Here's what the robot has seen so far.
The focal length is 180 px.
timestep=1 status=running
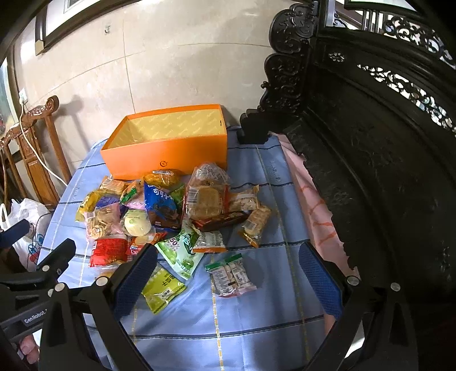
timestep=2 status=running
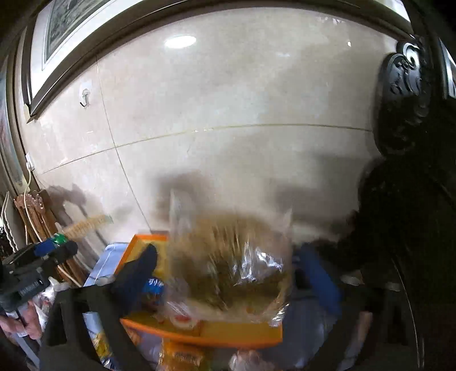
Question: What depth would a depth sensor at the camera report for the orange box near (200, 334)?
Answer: 264 mm

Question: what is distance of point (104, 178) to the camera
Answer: 355 mm

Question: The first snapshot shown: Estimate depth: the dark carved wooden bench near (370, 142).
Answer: 253 mm

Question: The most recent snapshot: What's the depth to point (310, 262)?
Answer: 88 mm

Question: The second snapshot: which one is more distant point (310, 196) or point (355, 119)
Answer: point (310, 196)

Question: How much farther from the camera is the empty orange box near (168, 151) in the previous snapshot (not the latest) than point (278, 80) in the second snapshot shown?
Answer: 189 mm

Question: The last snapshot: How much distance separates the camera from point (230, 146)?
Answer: 279 mm

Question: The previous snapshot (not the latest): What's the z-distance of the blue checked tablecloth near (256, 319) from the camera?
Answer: 244 mm

